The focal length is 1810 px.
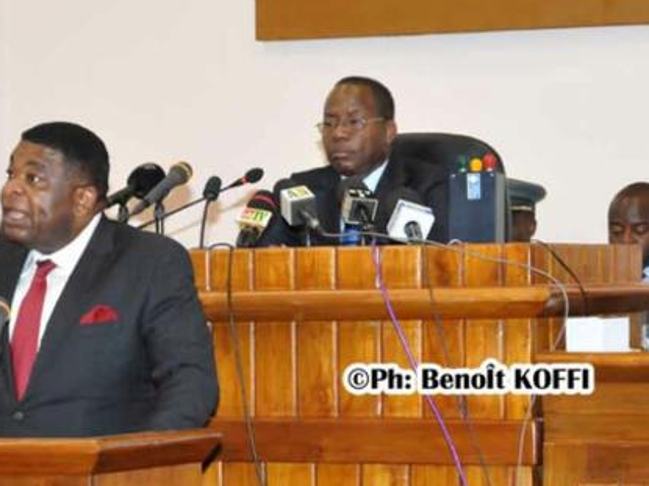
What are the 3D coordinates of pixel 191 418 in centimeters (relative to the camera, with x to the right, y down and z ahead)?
(-28, 37, 381)

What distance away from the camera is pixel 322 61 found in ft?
23.9

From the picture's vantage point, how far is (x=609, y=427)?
13.0 feet

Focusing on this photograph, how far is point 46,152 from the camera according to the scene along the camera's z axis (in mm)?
4212

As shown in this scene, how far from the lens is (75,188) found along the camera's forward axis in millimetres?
4213

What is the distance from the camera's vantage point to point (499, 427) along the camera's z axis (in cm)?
412

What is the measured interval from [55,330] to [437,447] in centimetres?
92

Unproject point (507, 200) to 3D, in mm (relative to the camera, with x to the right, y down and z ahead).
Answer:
(477, -110, 4721)

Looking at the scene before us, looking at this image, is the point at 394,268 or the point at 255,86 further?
the point at 255,86

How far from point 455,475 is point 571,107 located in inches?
122

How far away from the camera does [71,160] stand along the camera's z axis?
422 centimetres

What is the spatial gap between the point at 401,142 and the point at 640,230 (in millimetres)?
1108

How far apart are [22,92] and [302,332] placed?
3.72m

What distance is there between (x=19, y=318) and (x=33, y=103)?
3697 mm

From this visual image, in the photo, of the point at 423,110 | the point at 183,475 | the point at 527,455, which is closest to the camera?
the point at 183,475

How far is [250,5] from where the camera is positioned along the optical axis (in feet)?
24.4

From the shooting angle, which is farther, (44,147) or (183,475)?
(44,147)

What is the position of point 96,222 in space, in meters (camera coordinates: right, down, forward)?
(-0.53, -0.05, 4.22)

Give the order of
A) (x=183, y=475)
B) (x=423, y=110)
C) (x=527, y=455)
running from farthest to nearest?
(x=423, y=110)
(x=527, y=455)
(x=183, y=475)

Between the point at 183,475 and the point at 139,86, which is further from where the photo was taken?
the point at 139,86

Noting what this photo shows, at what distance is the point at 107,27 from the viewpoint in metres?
7.62

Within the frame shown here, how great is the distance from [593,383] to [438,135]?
1.90 m

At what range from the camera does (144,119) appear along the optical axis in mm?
7523
